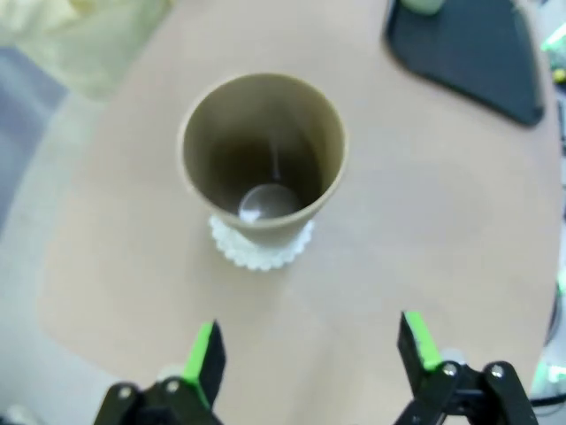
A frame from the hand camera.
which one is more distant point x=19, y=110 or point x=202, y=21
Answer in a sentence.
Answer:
In this photo, of point x=19, y=110 and point x=202, y=21, the more distant one is point x=19, y=110.
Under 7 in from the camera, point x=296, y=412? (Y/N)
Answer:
N
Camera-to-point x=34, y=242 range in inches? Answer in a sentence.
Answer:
The distance between the lens and point x=34, y=242 is 46.6 in.
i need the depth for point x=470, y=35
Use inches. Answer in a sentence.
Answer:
The z-distance from the camera to point x=470, y=35 is 14.6 in.
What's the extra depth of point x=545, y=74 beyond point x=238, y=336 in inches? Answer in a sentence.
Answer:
The difference in camera distance, point x=545, y=74 minus point x=238, y=336, is 3.2 in.
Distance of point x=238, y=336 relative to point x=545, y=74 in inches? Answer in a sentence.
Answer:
The Euclidean distance from point x=545, y=74 to point x=238, y=336 measures 23.5 in.
